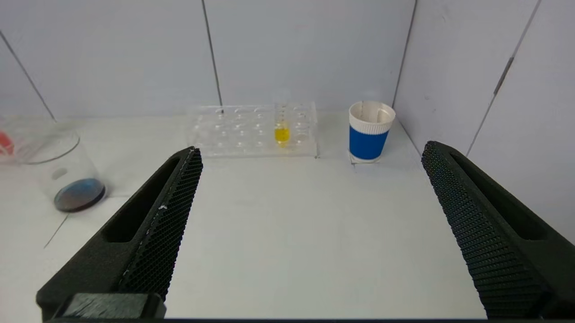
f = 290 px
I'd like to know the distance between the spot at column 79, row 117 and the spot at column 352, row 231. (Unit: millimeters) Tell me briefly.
My estimate is 670 mm.
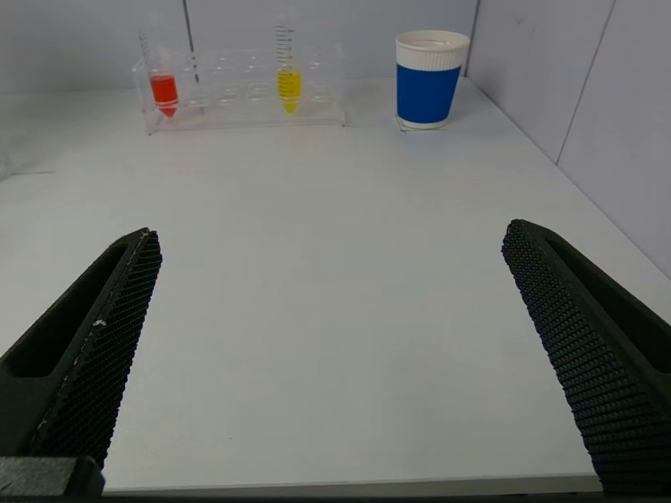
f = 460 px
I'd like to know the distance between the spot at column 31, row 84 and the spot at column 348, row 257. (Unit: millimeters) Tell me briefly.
My estimate is 607 mm.
